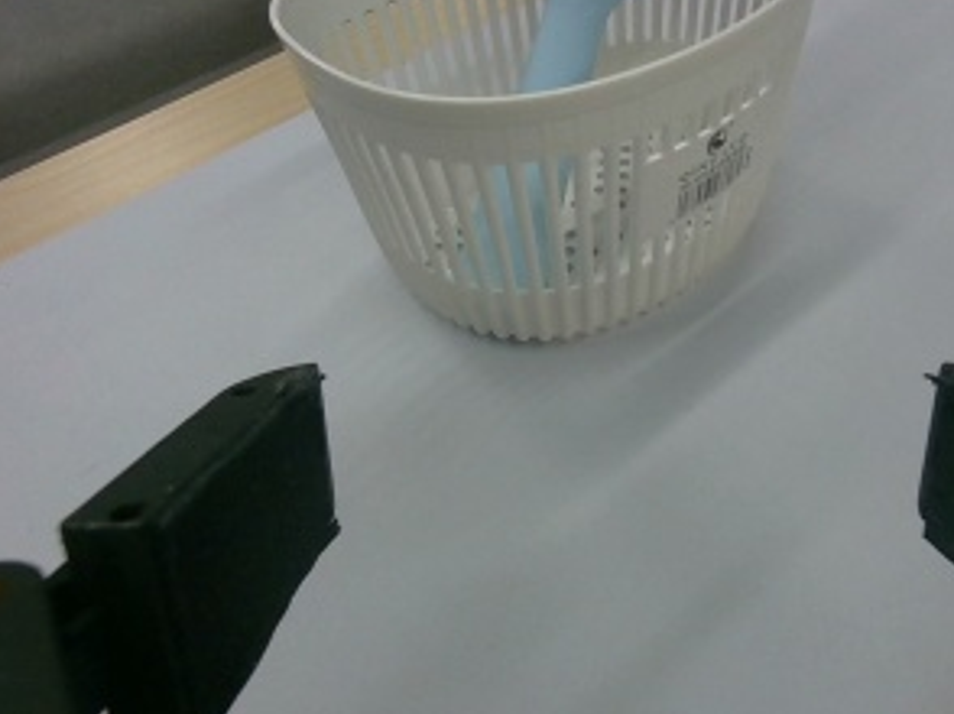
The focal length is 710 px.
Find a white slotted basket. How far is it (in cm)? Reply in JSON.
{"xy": [640, 147], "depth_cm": 17.6}
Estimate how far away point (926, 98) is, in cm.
31.1
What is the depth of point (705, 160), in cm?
19.5
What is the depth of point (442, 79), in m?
0.26
